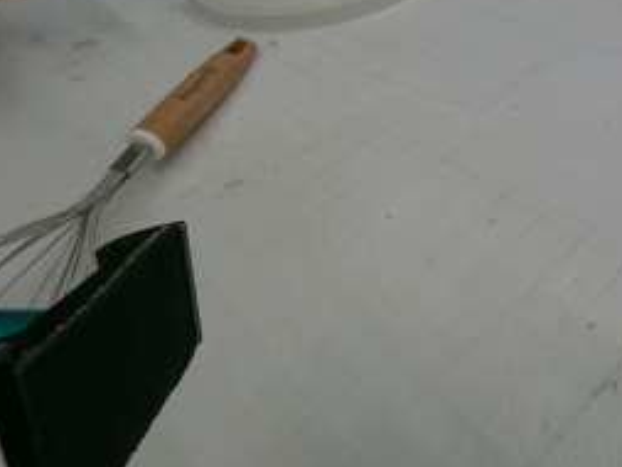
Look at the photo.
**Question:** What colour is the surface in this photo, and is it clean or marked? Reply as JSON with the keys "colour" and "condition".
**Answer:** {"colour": "white", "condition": "marked"}

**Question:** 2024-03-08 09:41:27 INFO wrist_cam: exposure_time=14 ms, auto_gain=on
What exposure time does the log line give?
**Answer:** 14 ms

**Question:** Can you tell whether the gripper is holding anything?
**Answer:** No, the black finger overlaps the wires of the whisk in view, but it isn't clear whether it is holding or touching anything.

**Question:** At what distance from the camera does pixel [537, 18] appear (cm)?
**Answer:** 30.5

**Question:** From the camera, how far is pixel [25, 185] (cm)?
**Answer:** 30.4

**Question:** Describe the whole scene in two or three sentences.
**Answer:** A wire whisk with a wooden handle lies on a white surface covered in faint lines and scuffs. A black gripper finger reaches in from the lower left, partly hiding the whisk's wires. The lower edge of a pale, rounded object shows at the top of the view.

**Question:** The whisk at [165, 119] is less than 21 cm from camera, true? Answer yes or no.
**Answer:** No

